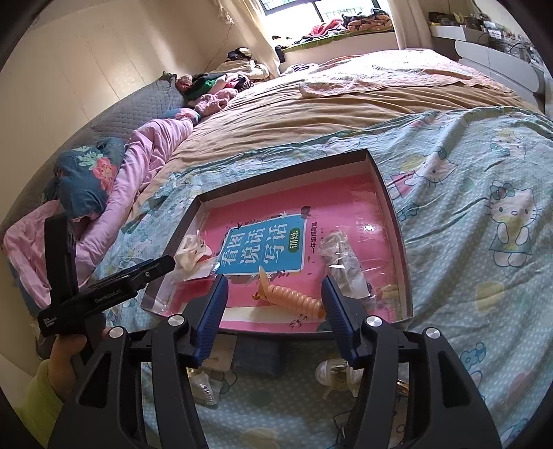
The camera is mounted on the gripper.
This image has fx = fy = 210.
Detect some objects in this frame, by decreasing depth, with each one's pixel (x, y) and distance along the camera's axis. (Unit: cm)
1. orange spiral toy: [295, 302]; 17.9 cm
2. clear plastic bag: [338, 254]; 17.4 cm
3. clear plastic packet: [205, 391]; 14.7 cm

